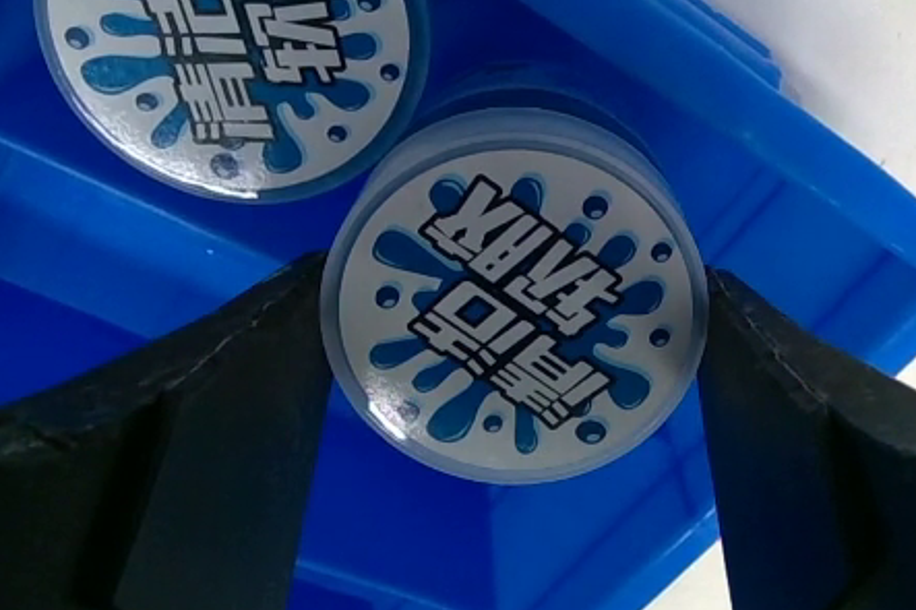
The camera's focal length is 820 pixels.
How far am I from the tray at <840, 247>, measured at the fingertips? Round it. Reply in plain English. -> The tray at <840, 247> sits 9 centimetres from the gripper's fingertips.
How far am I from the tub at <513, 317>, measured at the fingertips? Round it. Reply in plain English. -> The tub at <513, 317> sits 2 centimetres from the gripper's fingertips.
